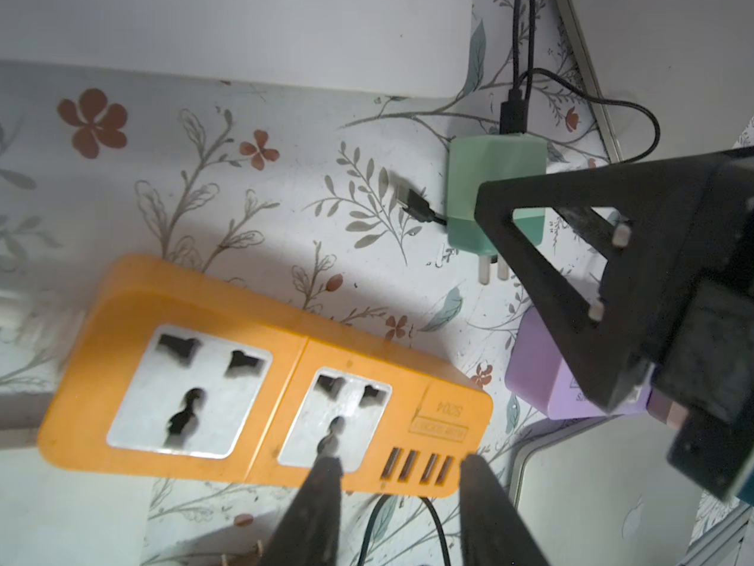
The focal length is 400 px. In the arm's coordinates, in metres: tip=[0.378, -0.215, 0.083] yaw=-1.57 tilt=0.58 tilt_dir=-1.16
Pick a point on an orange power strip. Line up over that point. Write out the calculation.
Orange power strip: pixel (261, 372)
Spot straight below the gripper: (338, 378)
Gap right in the picture ≈ -0.024 m
Gap up in the picture ≈ 0.010 m
Picture right, in the arm's axes = (cos(yaw), sin(yaw)) = (cos(-1.57), sin(-1.57)) = (0.001, -1.000)
Picture up, in the arm's axes = (-sin(yaw), cos(yaw)) = (1.000, 0.001)
Move = gap right × picture right + gap up × picture up = -0.024 × (0.001, -1.000) + 0.010 × (1.000, 0.001) = (0.010, 0.024) m
Target = tip + move = (0.378, -0.215) + (0.010, 0.024) = (0.388, -0.191) m
Distance to move = √(0.010² + 0.024²) = 0.026 m
Lined up before moving (within 0.02 m)? 0.026 ≥ 0.02, so no
